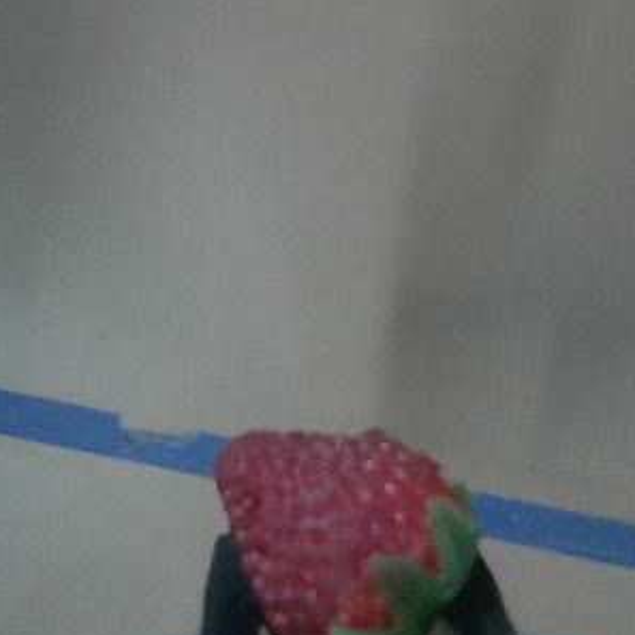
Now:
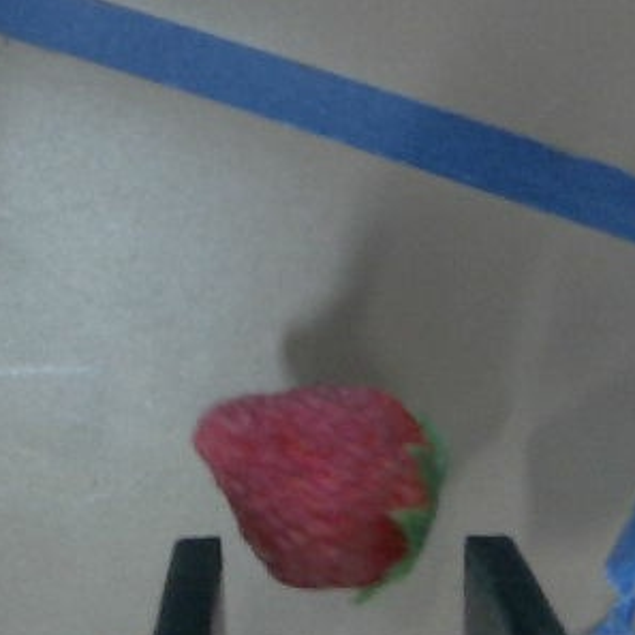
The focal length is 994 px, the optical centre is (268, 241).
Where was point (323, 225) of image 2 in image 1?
out of view
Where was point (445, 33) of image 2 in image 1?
out of view
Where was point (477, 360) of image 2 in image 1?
out of view
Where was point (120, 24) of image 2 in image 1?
out of view
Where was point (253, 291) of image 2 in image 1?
out of view
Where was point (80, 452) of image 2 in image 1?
out of view
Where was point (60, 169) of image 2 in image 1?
out of view
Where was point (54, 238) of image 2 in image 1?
out of view
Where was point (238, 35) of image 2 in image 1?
out of view
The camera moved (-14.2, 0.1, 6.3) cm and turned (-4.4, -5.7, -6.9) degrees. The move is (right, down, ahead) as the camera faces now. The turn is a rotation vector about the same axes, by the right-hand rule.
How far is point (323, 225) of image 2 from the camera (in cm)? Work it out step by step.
Same point in image 1: out of view, so can't triangulate
Depth by eye ≈ 15.6 cm
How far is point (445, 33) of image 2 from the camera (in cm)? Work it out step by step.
Same point in image 1: out of view, so can't triangulate
Depth by eye ≈ 14.5 cm
